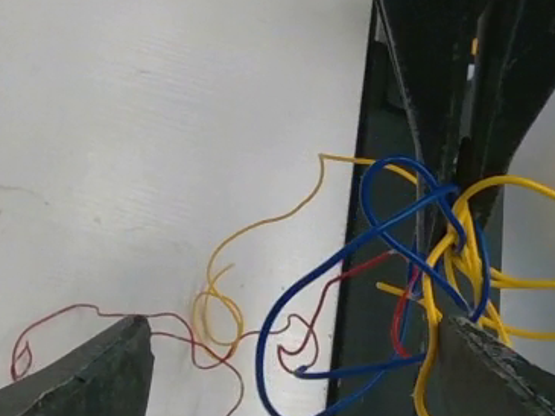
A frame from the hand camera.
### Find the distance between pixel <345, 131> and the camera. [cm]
51.0

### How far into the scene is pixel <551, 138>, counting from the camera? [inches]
22.8

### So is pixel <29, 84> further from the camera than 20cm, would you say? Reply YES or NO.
YES.

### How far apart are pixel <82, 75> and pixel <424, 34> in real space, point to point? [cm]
36.9

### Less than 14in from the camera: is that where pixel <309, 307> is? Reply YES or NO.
NO.

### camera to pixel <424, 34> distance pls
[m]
0.127

